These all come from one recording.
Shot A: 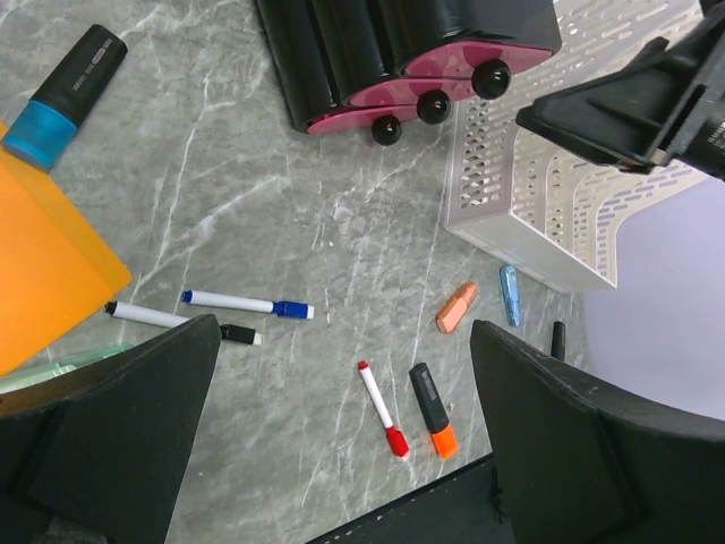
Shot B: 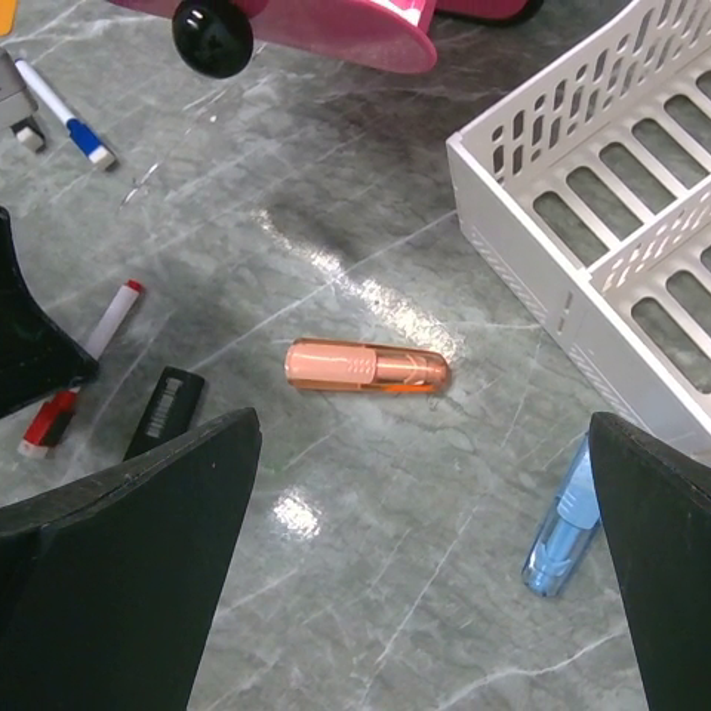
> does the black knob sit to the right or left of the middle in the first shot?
right
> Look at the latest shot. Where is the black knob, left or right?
left
